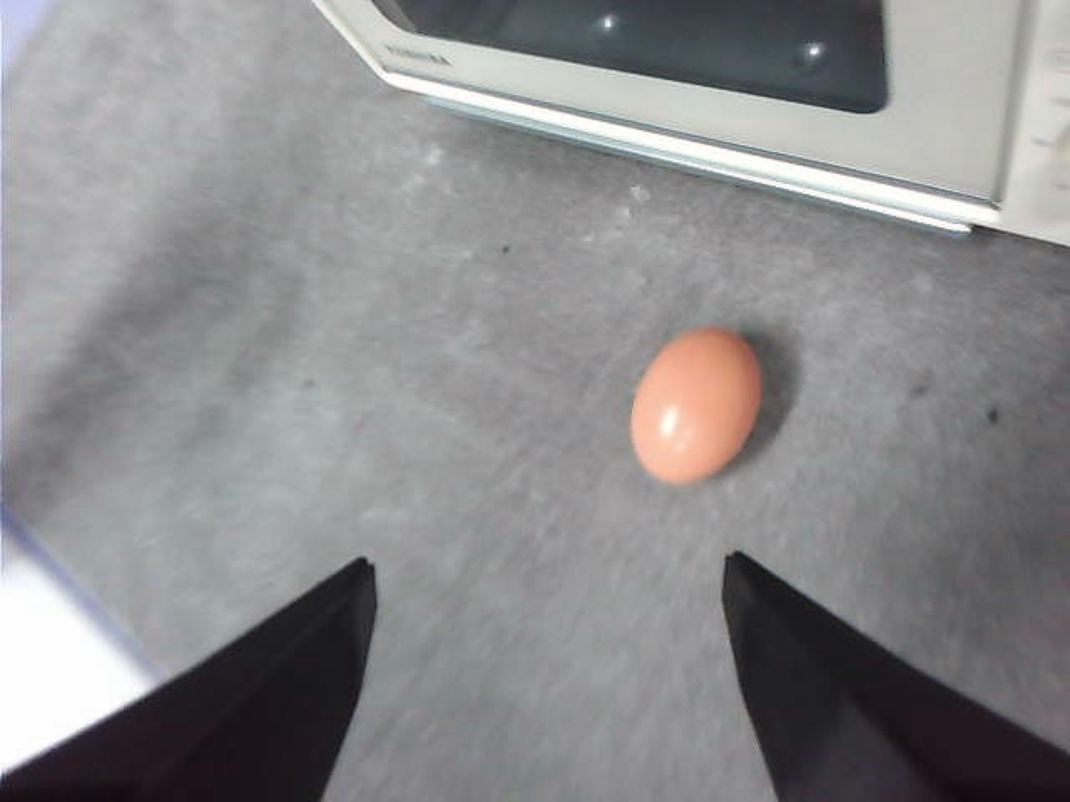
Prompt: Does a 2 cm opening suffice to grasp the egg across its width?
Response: No

